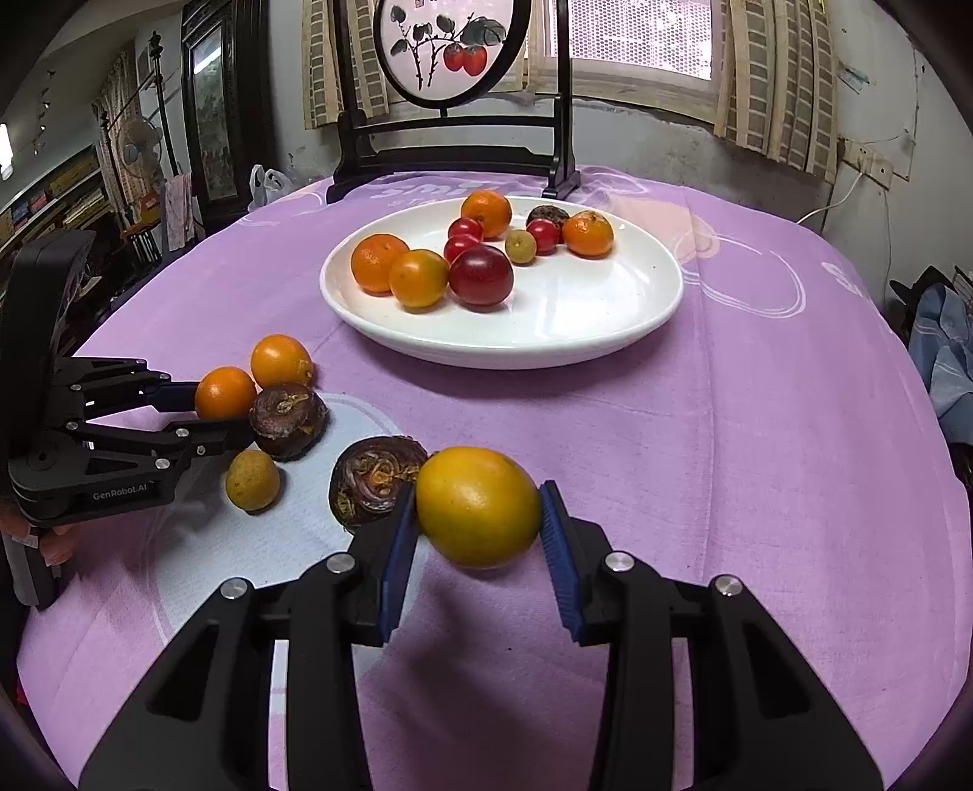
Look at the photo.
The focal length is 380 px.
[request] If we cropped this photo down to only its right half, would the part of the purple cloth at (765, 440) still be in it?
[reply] yes
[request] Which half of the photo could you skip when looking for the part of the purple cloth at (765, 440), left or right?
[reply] left
